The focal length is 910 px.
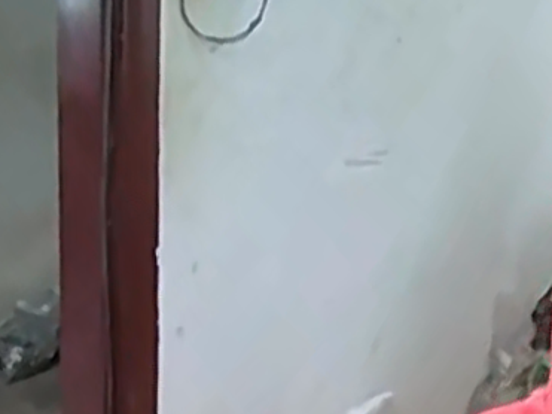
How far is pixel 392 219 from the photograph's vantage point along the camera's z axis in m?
1.988

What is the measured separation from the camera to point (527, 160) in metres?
2.308

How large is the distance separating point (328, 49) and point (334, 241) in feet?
1.283

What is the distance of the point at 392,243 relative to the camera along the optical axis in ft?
6.541

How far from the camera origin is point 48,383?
2.674 metres

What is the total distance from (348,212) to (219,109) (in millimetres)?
422

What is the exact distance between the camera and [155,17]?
1.490m

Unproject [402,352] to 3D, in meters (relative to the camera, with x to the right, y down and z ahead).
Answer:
(0.283, 0.325, 2.045)

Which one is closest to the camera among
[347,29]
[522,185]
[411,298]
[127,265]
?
[127,265]

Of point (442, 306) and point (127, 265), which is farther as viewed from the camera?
point (442, 306)

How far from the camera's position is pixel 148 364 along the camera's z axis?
5.387 ft

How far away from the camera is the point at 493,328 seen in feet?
7.636

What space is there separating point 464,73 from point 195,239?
841mm

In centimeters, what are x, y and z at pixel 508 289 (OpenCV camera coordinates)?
(59.9, 21.3, 234.8)

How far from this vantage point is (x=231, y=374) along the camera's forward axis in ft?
5.778

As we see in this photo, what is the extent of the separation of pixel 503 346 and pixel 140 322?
1121 mm

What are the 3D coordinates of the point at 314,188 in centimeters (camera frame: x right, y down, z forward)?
(7.7, -3.7, 180.6)

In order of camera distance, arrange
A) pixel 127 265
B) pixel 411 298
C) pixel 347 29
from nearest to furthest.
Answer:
pixel 127 265
pixel 347 29
pixel 411 298

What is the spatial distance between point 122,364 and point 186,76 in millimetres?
528

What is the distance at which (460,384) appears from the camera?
221.8 centimetres

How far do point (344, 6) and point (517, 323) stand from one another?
1046mm

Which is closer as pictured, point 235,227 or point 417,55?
point 235,227

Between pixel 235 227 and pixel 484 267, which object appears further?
pixel 484 267
